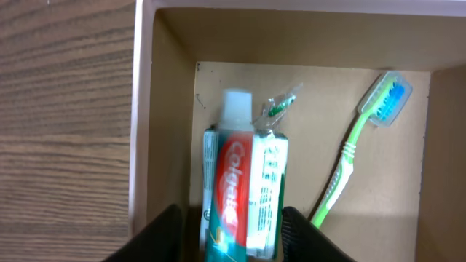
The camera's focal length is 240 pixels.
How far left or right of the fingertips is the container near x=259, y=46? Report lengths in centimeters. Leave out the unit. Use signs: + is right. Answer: 1.6
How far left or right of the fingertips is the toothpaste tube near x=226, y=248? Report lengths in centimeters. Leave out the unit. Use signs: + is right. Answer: -0.3
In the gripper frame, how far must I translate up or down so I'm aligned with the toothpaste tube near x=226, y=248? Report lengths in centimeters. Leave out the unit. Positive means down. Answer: 3.2
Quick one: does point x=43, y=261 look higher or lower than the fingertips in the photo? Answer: lower
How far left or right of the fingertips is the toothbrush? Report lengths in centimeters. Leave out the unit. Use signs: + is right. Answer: 11.0
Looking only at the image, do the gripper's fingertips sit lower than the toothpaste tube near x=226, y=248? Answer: no
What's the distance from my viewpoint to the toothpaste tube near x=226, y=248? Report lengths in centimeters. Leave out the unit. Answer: 11.7
